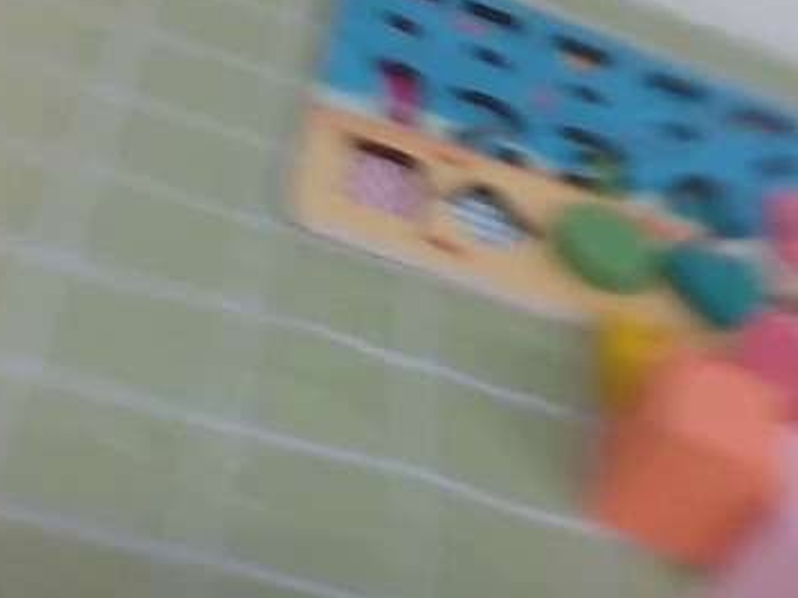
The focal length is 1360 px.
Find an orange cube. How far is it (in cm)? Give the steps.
Pixel: (691, 473)
Edge pixels: (653, 548), (740, 367)
Apparent size = √((740 − 653)² + (548 − 367)²) = 201 px
Physical size ≈ 4.9 cm
Distance from the camera = focal length × physical size / apparent size = 1360 × 4.9 / 201 = 33.2 cm
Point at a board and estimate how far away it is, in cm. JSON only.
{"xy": [470, 113], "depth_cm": 44.1}
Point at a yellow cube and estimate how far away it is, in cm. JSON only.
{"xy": [635, 342], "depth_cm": 36.9}
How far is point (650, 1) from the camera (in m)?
0.589
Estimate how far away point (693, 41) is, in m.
0.572
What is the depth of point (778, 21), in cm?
60.0
